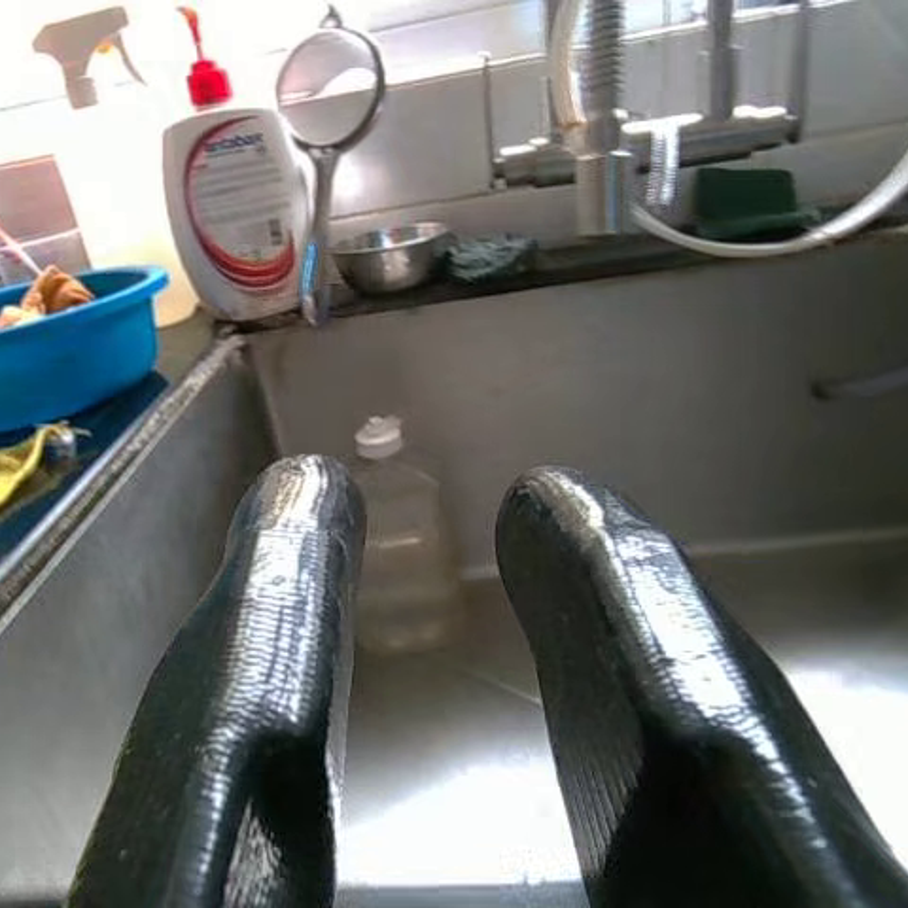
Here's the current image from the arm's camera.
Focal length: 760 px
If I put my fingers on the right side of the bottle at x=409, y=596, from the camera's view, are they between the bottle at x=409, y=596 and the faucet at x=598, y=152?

Yes.

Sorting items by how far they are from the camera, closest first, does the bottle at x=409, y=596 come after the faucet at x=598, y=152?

Yes.

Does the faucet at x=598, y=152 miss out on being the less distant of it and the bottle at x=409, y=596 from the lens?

No.

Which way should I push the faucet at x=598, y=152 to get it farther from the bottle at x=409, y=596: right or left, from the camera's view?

Right.

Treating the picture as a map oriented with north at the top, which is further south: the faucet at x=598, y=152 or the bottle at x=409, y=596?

The bottle.

